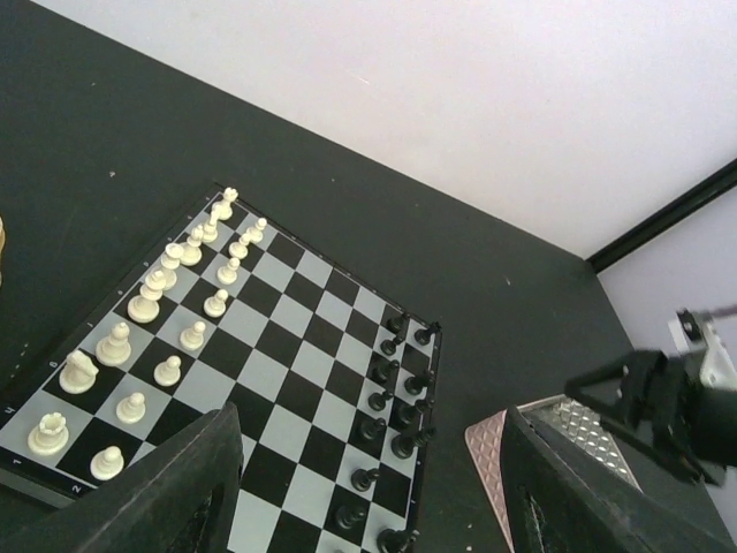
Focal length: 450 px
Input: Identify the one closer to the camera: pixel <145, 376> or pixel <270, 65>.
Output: Pixel <145, 376>
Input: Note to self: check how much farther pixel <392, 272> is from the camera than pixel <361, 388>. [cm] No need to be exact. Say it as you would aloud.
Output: Fourteen centimetres
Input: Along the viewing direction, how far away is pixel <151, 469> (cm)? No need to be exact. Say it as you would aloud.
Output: Six centimetres
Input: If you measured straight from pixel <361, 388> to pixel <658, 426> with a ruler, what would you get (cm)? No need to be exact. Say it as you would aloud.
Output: Twenty-two centimetres
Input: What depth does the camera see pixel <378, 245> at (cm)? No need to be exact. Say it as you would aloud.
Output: Fifty-three centimetres
